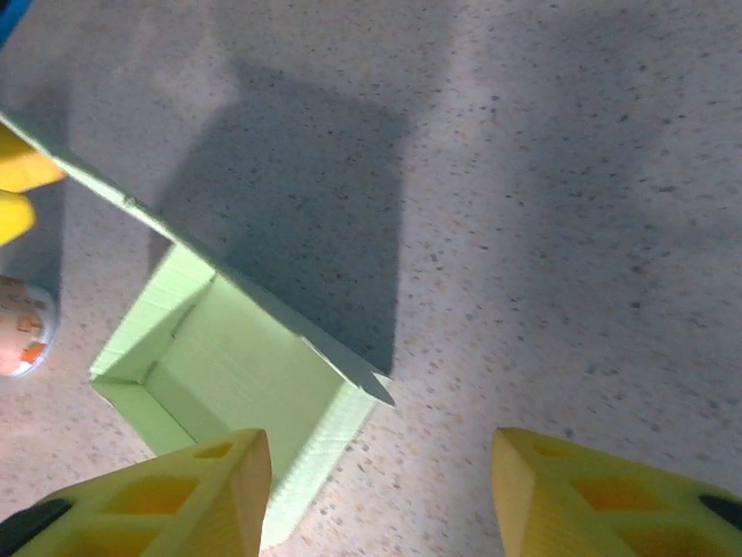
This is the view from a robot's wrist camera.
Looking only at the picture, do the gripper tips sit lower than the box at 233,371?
yes
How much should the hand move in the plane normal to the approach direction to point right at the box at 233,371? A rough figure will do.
9 cm left, 10 cm down
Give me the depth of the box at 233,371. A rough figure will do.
28 cm
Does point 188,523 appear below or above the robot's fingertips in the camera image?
below
